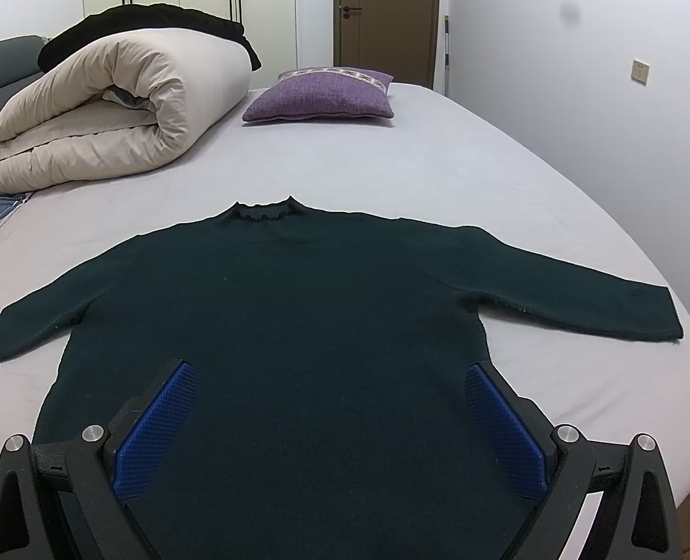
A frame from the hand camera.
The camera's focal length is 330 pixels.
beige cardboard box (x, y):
not in this picture
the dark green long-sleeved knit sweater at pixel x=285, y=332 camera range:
0.335 meters
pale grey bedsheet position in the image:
x=444, y=164
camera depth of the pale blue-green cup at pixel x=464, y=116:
pale blue-green cup not visible
